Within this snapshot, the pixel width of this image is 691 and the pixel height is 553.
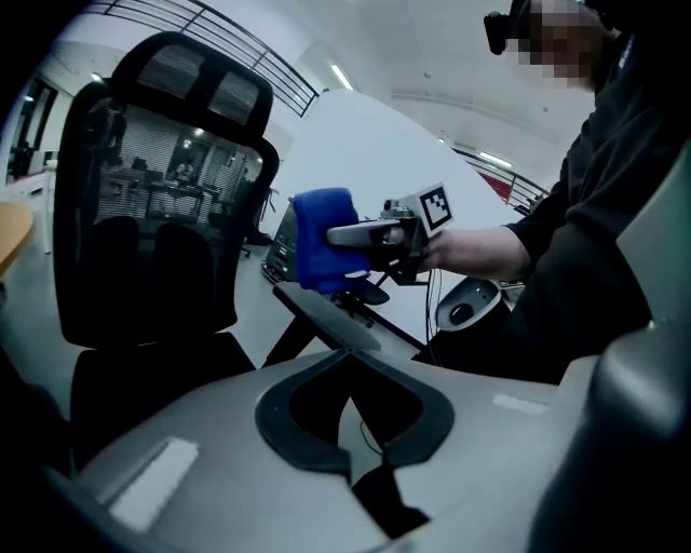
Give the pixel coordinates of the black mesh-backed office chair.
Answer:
[162,194]

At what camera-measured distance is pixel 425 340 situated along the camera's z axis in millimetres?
1865

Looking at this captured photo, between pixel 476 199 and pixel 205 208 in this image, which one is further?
pixel 476 199

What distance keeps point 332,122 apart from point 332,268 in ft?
11.560

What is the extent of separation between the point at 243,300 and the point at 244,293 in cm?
12.9

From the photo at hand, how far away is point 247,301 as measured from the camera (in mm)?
1425

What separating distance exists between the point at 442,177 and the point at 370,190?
0.944 meters

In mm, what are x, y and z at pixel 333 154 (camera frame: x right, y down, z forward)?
(-241, -1919, 2364)

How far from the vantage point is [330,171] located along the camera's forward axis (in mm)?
2381

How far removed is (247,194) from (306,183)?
8.811 feet

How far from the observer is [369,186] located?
82.64 inches

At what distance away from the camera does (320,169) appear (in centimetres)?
248.5

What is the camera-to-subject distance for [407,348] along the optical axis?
1844mm

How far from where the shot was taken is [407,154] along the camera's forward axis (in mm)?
1844

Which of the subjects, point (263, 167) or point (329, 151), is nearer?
point (263, 167)

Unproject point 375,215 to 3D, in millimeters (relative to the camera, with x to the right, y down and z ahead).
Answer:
(366, -734, 2086)

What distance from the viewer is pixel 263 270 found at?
189.2cm

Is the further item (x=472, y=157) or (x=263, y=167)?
(x=472, y=157)
